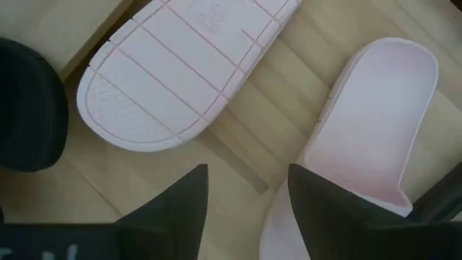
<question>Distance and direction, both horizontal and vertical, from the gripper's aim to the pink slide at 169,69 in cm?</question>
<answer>5.8 centimetres left; 3.6 centimetres up.</answer>
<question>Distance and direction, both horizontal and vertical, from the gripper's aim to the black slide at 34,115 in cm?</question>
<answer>16.9 centimetres left; 0.2 centimetres up.</answer>
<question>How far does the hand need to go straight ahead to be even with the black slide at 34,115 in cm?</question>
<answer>8.5 centimetres.</answer>
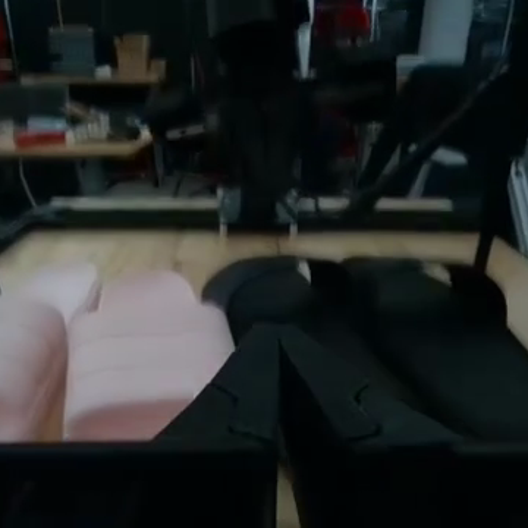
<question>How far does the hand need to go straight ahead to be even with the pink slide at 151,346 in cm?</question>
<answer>13.3 centimetres.</answer>
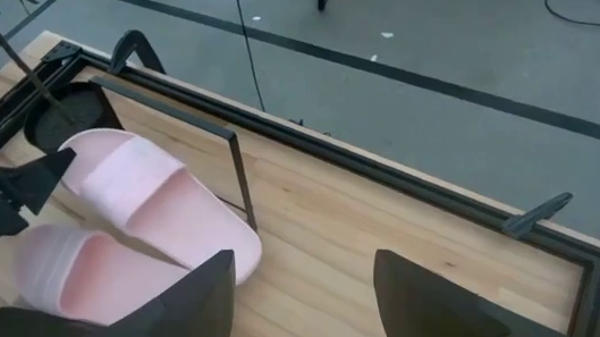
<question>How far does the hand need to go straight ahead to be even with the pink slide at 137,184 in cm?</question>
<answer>29.4 centimetres.</answer>
